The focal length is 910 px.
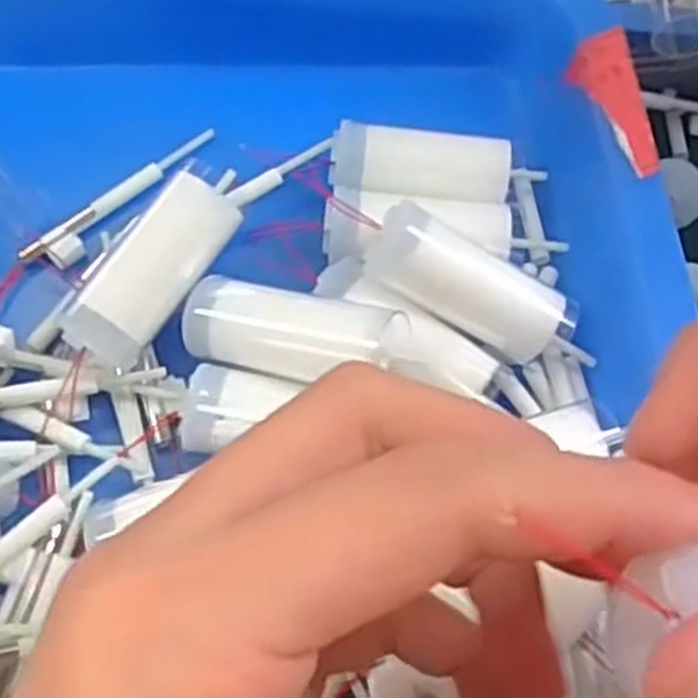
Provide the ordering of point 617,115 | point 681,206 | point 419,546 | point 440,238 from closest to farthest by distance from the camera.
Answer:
point 419,546 < point 440,238 < point 617,115 < point 681,206

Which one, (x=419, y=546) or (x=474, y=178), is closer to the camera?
(x=419, y=546)

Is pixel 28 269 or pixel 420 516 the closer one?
pixel 420 516

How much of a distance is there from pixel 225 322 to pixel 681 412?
114 mm

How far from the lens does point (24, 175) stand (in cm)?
24.7

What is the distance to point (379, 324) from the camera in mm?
200

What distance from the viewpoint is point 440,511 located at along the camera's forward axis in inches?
4.19

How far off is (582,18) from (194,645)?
0.702 feet

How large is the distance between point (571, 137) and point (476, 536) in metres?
0.17

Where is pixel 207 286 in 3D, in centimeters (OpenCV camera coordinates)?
(-3.4, -1.5, 22.0)

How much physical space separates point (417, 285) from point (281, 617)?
0.415ft

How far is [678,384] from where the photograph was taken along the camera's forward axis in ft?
0.43

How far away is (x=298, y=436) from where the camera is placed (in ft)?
0.43

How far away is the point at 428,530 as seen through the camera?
0.11 metres

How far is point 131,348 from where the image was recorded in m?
0.21

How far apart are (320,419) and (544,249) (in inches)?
5.32

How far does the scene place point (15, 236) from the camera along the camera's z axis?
0.790ft

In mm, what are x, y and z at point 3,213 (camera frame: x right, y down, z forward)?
(-92, -36, 242)

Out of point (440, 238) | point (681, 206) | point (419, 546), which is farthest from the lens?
point (681, 206)

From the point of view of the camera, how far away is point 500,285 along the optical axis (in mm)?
217

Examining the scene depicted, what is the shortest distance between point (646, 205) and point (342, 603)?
160 millimetres

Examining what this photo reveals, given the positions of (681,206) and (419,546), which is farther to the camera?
(681,206)

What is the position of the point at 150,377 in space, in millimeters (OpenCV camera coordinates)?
(-49, 7, 227)
